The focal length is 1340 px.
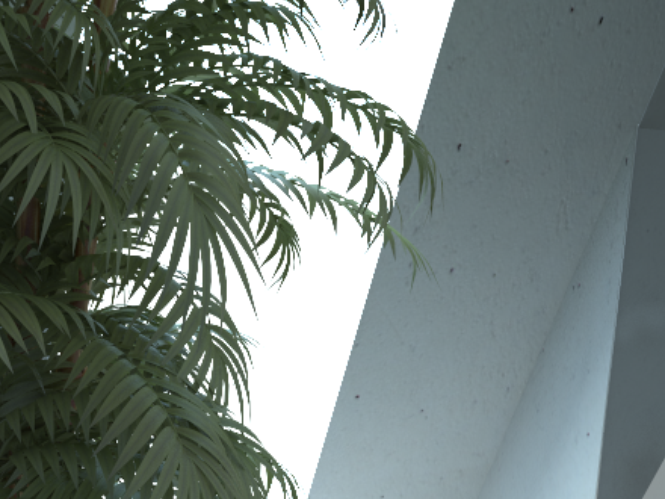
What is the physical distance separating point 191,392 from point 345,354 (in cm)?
168

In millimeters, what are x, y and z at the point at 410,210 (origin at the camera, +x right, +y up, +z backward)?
(158, 77, -2791)

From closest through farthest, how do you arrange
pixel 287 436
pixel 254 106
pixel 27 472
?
pixel 27 472, pixel 254 106, pixel 287 436

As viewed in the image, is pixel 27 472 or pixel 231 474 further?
pixel 27 472

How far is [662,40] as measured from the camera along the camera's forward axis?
8.60 feet

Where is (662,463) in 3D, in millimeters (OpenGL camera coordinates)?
(607, -395, -2499)

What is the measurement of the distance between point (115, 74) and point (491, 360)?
1.66 metres

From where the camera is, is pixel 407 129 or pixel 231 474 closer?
pixel 231 474

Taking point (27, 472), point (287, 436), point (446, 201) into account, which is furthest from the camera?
point (287, 436)

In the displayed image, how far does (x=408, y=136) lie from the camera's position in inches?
63.4

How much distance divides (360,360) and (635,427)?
0.68 m

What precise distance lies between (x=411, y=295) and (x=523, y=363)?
362 mm

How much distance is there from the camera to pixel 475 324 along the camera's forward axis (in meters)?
3.02

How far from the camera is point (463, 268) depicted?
2910 mm

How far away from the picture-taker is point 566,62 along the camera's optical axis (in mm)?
2621

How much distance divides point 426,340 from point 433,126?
0.58 meters

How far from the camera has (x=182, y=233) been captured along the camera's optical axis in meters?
1.21

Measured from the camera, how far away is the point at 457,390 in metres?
3.15

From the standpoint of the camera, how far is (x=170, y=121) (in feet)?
4.30

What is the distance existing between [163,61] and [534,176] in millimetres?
1307

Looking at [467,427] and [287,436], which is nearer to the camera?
[467,427]

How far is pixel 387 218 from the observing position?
5.11 ft

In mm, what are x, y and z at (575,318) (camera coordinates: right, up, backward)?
(520, -150, -2933)
